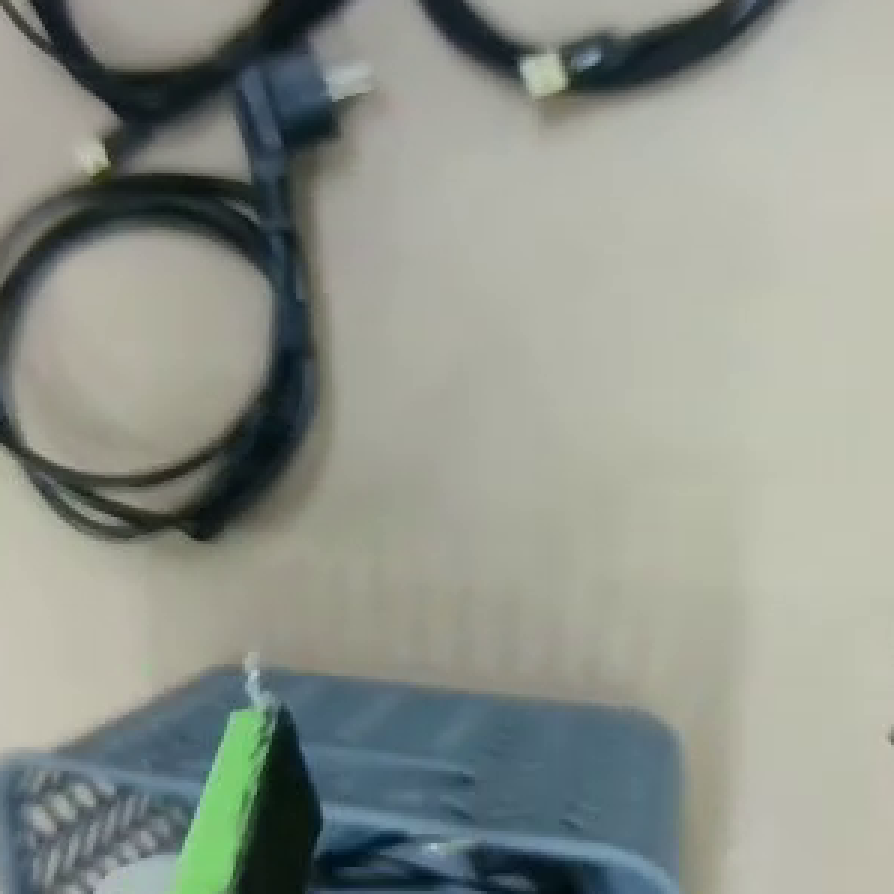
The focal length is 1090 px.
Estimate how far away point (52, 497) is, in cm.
42.7
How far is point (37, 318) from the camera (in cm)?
43.9
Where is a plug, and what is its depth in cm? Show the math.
Location: (291, 100)
Edge pixels: (290, 53), (318, 145)
Size in pixels = √((318 − 290)² + (145 − 53)²) = 96 px
Actual size ≈ 3.4 cm
Distance = focal length × actual size / size in pixels = 1090 × 3.4 / 96 = 38.6 cm
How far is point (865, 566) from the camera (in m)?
0.362
